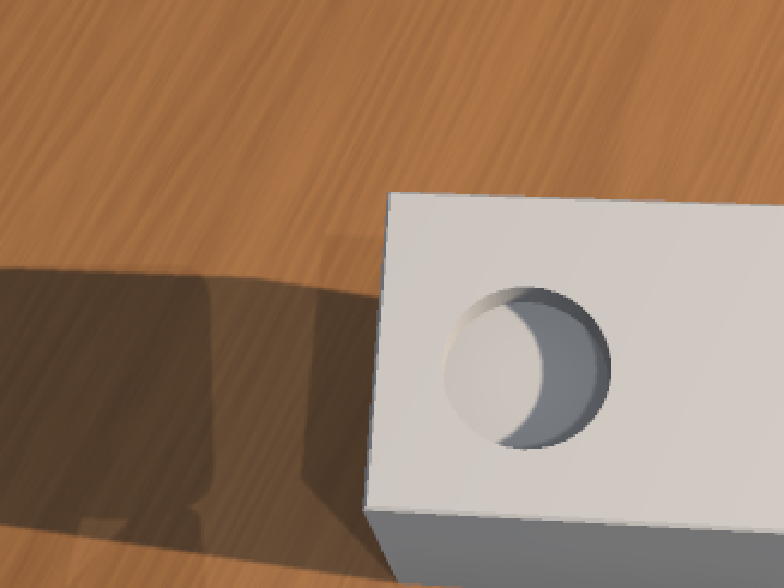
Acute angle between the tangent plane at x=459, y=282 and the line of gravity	90°
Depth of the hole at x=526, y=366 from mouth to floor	6 millimetres
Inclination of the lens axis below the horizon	70°
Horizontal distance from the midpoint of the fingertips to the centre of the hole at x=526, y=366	54 millimetres
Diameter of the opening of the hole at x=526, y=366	23 millimetres
